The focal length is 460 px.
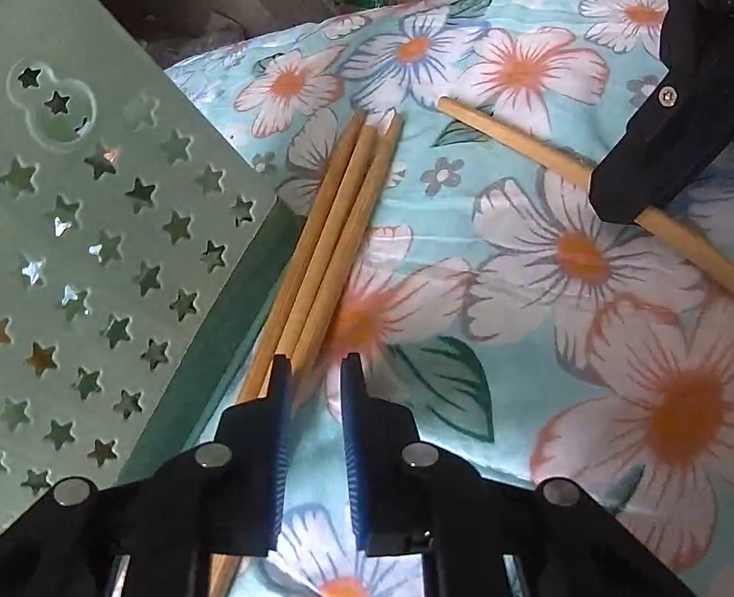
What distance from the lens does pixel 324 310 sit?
146 mm

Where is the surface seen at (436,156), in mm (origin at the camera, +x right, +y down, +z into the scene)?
(27, -52, 163)

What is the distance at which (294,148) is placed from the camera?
0.661 feet

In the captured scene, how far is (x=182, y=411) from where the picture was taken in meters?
0.143

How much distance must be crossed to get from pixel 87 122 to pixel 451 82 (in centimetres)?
14.3

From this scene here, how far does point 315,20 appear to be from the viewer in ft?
2.019

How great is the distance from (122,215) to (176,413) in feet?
0.224

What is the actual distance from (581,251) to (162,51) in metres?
0.707

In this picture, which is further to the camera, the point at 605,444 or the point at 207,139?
the point at 207,139

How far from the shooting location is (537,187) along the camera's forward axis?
13.7 centimetres

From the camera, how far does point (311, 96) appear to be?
21.0 cm

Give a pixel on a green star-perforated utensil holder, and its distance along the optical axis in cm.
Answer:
(0, 273), 9.0 cm

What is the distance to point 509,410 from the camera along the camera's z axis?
0.110m

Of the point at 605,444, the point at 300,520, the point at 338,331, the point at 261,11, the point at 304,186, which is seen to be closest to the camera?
the point at 605,444

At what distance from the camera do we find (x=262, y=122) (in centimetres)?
21.8

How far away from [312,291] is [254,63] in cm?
18.7

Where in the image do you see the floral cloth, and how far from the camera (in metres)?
(650,348), 0.099 metres

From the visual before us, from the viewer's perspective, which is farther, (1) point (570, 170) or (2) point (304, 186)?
(2) point (304, 186)

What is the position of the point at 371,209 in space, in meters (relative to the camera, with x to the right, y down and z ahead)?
(0.002, -0.032, 0.163)
